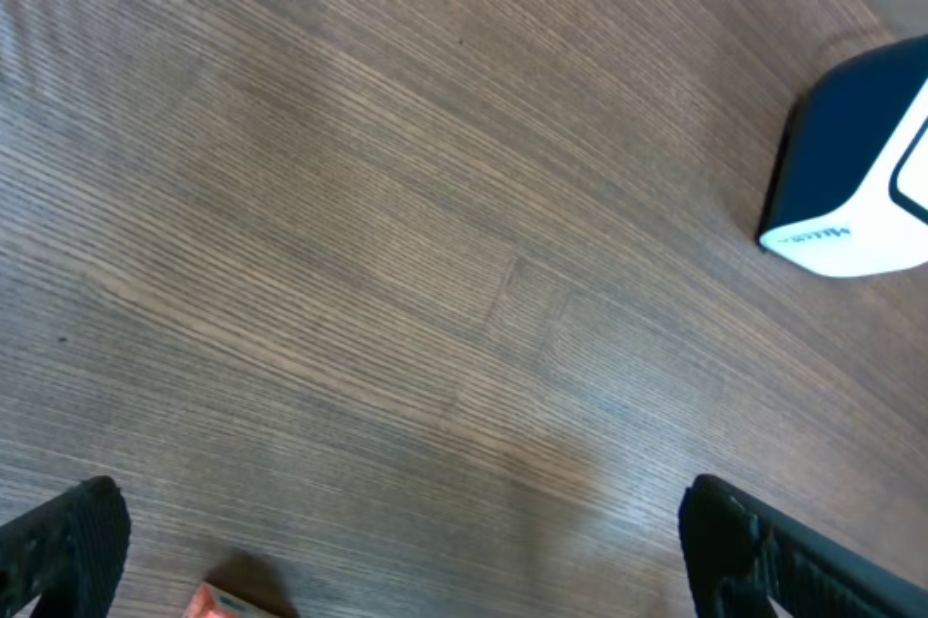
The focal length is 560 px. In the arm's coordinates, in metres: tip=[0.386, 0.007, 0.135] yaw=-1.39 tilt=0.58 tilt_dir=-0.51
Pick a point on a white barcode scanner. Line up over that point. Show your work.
White barcode scanner: pixel (858, 220)
Going straight down, the gripper lands at: (268, 382)
Offset right in the picture ≈ 0.298 m
Offset up in the picture ≈ 0.081 m
Picture right, in the arm's axes = (cos(yaw), sin(yaw)) = (cos(-1.39), sin(-1.39)) = (0.180, -0.984)
Picture up, in the arm's axes = (-sin(yaw), cos(yaw)) = (0.984, 0.180)
Move = offset right * picture right + offset up * picture up = 0.298 * (0.180, -0.984) + 0.081 * (0.984, 0.180) = (0.133, -0.279) m
New position = tip + move = (0.386, 0.007) + (0.133, -0.279) = (0.519, -0.272) m
Length of the move = sqrt(0.133^2 + (-0.279)^2) = 0.309 m
Lined up before moving (within 0.02 m)? 0.309 >= 0.02, so no
